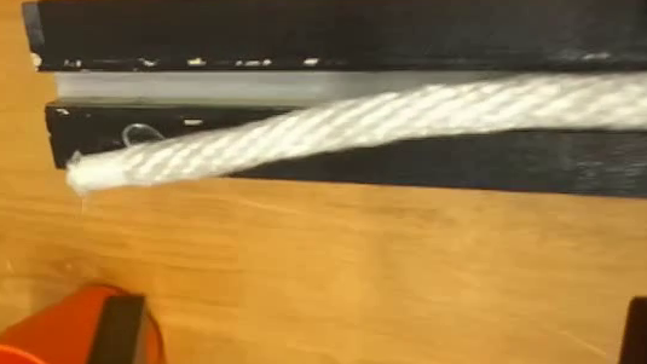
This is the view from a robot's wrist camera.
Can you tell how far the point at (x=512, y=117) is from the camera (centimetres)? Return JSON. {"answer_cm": 29.2}
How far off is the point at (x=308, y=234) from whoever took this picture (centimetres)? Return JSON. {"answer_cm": 40.3}
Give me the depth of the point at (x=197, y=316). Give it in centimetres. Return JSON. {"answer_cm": 43.9}
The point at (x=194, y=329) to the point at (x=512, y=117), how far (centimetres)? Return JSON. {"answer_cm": 21.8}
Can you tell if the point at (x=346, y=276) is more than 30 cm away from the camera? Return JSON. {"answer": true}
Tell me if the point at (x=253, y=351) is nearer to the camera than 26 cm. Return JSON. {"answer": false}
